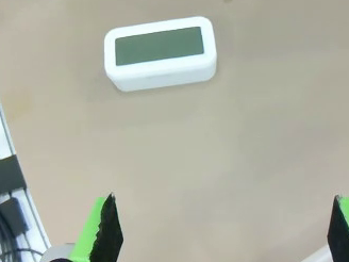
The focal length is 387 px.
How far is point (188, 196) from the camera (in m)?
0.391
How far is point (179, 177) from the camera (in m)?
0.401
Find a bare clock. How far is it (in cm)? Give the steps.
Location: (160, 52)
Edges: (104, 61), (215, 47)
Span in the image = sqrt((215 - 104)^2 + (61 - 47)^2) = 112 px
Real span: about 12.4 cm
Depth = focal length * real span / span in the image = 387 * 12.4 / 112 = 42.8 cm
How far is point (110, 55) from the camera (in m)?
0.427
